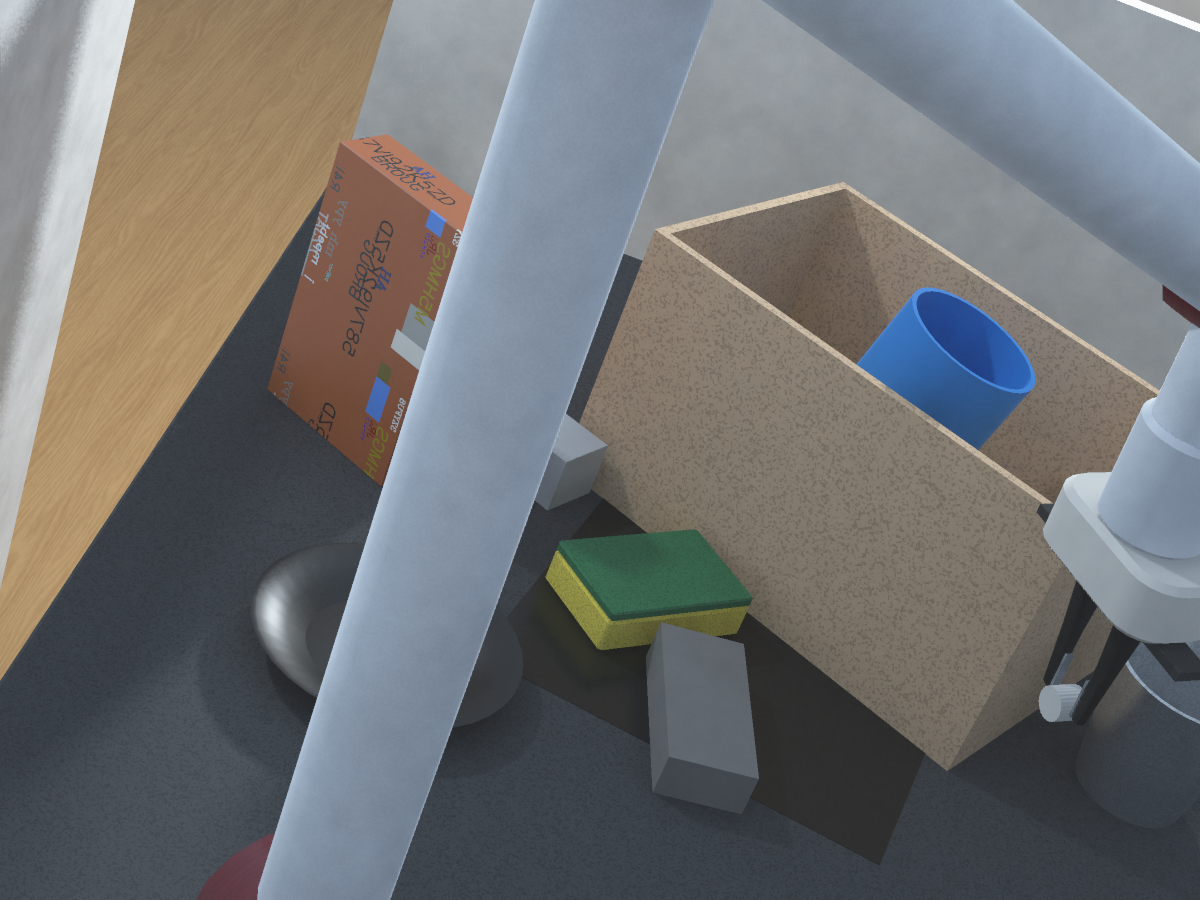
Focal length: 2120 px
Less than 0.47 m between the lens and the cap at x=1058, y=701?
no
Quick one: depth of the box at x=369, y=298? Use meters. Use a full sentence.
The range from the camera to the box at x=369, y=298 is 1.19 m.
When you look at this photo, can you tell me which of the two, the cup at x=1144, y=744 or the spot at x=162, y=190, is positioned farther away from the camera that took it? Use a full sentence.
Between the cup at x=1144, y=744 and the spot at x=162, y=190, the one lying at greater depth is the spot at x=162, y=190.
